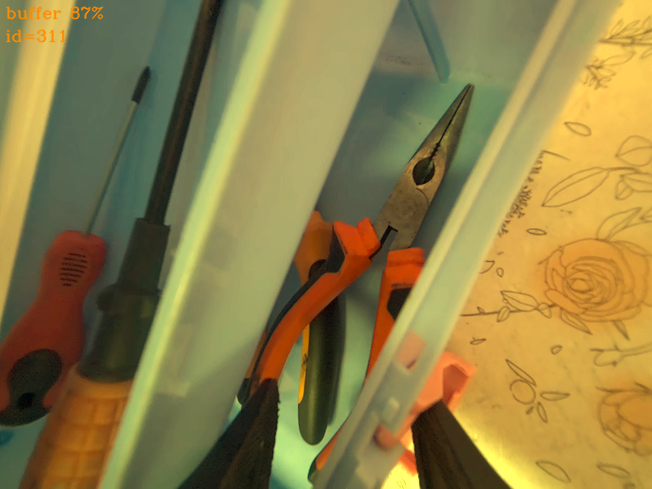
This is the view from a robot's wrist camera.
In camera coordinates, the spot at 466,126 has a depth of 11.2 centimetres.
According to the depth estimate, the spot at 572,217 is 9.2 centimetres from the camera.
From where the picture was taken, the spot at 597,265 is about 8.8 centimetres away.
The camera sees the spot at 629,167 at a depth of 8.5 centimetres.
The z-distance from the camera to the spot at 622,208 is 8.5 centimetres.
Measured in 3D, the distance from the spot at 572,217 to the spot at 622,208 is 1.3 centimetres.
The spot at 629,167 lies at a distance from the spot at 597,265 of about 3.2 centimetres.
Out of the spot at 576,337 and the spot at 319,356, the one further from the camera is the spot at 319,356.
